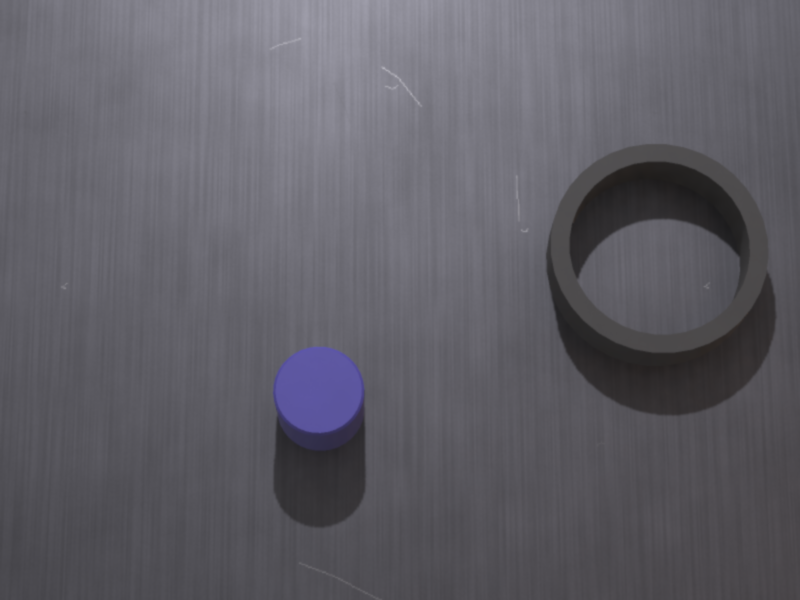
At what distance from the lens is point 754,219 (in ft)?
2.751

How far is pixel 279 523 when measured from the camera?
0.827 m

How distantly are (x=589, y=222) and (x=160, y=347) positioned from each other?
192 millimetres

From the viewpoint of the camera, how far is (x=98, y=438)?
835 millimetres

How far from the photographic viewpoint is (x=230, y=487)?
83.1 cm

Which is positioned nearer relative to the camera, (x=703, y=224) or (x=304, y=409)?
(x=304, y=409)

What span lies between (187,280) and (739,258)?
238 millimetres

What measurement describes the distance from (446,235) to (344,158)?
5.6 cm

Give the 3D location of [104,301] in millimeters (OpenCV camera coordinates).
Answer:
(-126, 1, 851)

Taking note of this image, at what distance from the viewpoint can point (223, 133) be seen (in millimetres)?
871

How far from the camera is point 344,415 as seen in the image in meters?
0.804

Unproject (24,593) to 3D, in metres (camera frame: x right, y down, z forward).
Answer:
(-0.154, 0.121, 0.818)

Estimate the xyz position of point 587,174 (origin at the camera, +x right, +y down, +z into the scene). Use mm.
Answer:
(79, -53, 843)

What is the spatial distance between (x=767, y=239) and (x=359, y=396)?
185 millimetres

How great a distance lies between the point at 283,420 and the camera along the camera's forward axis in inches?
31.76

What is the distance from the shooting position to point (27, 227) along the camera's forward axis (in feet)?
2.818

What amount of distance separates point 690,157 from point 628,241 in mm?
46

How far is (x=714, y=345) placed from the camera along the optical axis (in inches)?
33.05

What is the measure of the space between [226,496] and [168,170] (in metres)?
0.146

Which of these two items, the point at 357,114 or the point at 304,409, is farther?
the point at 357,114
